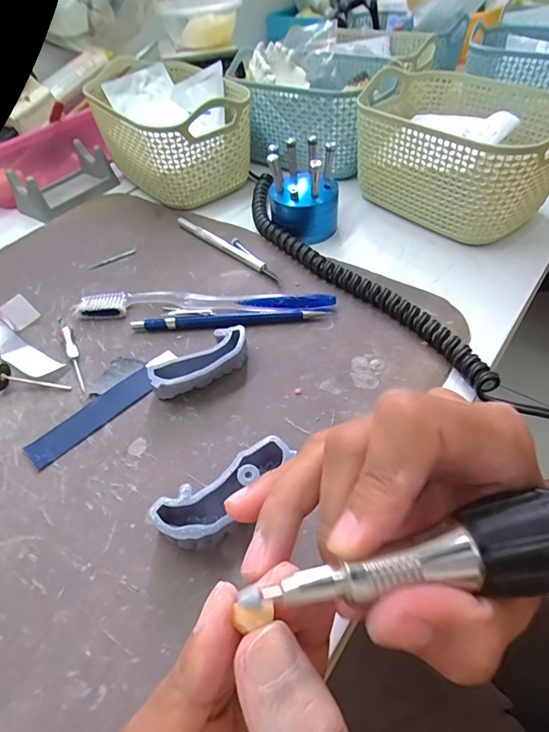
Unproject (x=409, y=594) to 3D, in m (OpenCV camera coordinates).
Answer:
(0.034, 0.058, 0.107)

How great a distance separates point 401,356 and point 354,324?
0.134 ft

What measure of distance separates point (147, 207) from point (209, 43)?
0.794 feet

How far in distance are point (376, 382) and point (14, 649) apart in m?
0.218

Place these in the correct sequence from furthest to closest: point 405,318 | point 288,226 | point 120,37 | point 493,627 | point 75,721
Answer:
point 120,37 → point 288,226 → point 405,318 → point 75,721 → point 493,627

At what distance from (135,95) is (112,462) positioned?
0.417m

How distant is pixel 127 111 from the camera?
1.496 ft

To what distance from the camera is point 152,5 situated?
1.565 ft

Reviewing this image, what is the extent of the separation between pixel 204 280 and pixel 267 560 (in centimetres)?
25.3

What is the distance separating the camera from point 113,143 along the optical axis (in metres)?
0.427

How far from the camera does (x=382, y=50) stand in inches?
20.01

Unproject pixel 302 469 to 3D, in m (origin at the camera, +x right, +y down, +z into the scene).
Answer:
(0.009, 0.034, 0.141)

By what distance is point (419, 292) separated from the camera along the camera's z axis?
30.9cm

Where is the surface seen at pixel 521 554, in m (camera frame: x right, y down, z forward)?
(0.066, 0.051, 0.113)

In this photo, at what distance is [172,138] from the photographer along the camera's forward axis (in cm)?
35.8

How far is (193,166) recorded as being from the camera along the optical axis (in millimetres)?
384

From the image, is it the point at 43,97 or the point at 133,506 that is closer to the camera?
the point at 133,506

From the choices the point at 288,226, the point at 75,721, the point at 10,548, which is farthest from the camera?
the point at 288,226

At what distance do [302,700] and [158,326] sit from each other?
0.242 m

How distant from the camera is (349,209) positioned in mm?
395

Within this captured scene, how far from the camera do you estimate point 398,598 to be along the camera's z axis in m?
0.106

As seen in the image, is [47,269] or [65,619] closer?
[65,619]
